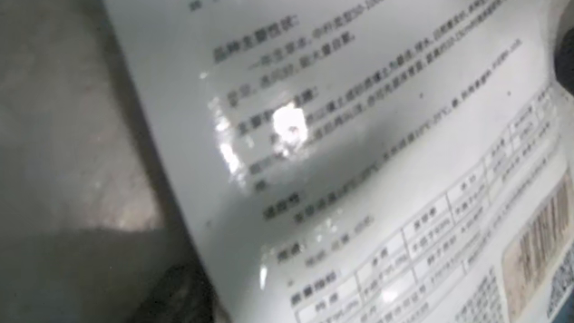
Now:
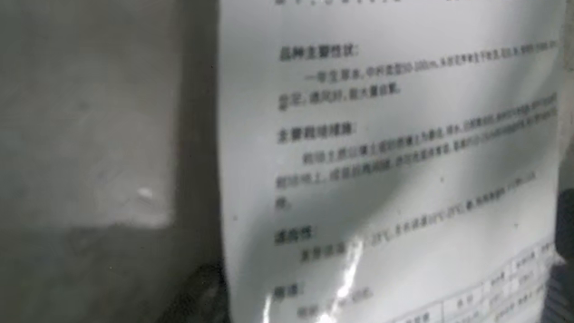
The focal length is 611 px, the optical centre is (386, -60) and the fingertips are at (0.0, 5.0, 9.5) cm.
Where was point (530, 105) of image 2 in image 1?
out of view
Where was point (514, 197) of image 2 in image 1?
[502, 71]
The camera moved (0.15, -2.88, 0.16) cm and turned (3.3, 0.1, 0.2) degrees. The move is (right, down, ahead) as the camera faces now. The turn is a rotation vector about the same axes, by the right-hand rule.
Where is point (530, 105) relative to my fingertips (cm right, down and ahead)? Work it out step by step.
Same point in image 1: out of view, so can't triangulate
Depth by eye ~ 15.4 cm
Right of the camera ~ 3.6 cm
Down from the camera ~ 3.9 cm
From the fingertips = (right, down, depth) - fingertips = (3.6, 3.9, 15.4) - (0.0, 5.0, 9.5) = (3.6, -1.1, 5.9) cm
Between the fingers? no
